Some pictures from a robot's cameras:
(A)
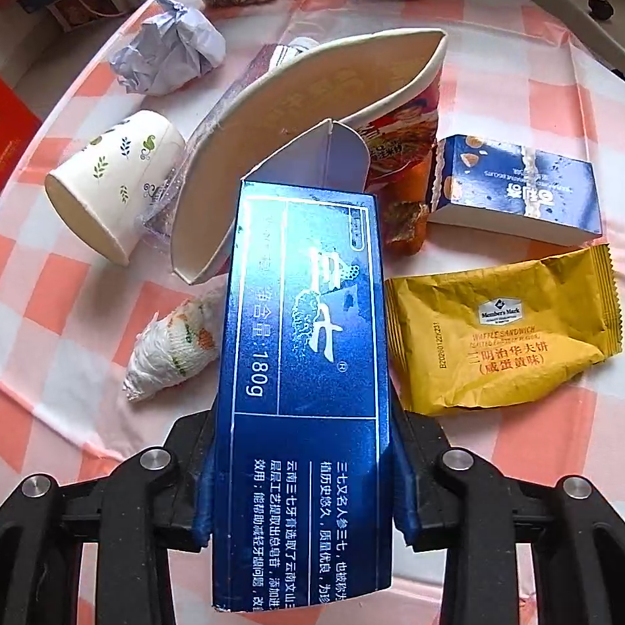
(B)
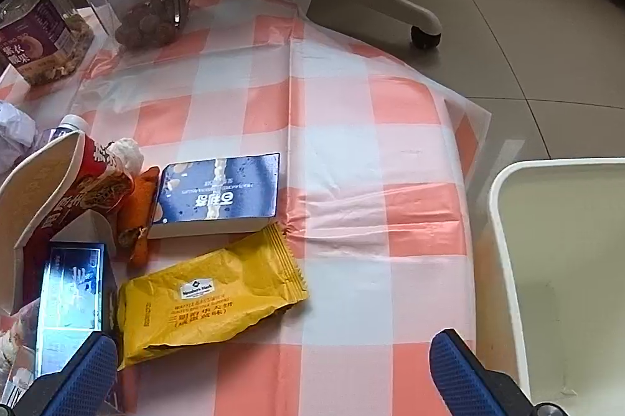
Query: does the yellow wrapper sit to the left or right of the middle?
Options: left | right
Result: left
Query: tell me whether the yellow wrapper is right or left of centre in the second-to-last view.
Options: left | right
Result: right
